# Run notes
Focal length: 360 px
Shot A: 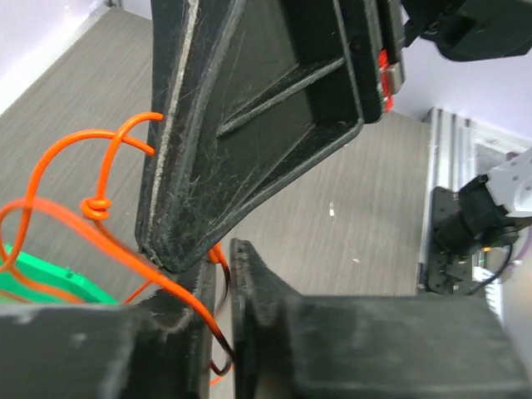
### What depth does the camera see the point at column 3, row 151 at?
~51.3 centimeters.

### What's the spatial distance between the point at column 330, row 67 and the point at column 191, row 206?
~6.1 centimeters.

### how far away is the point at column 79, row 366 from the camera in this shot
~2.9 centimeters.

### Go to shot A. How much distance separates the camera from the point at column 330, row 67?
~11.2 centimeters.

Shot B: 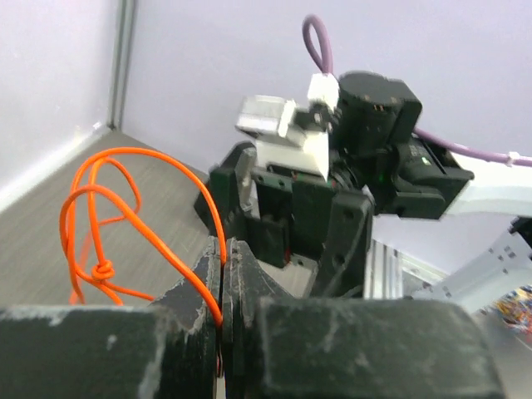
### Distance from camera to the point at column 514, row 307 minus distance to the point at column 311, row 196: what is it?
~64.3 centimeters.

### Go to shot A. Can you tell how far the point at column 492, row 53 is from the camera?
~20.0 centimeters.

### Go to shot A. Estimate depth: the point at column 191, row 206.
~8.9 centimeters.

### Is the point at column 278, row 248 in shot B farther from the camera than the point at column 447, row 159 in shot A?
Nope.

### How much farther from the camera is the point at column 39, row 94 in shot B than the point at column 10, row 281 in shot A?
20.3 centimeters.

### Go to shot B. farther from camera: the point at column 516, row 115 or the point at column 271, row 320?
The point at column 516, row 115.

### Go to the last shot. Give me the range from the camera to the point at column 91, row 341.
~3.0 centimeters.

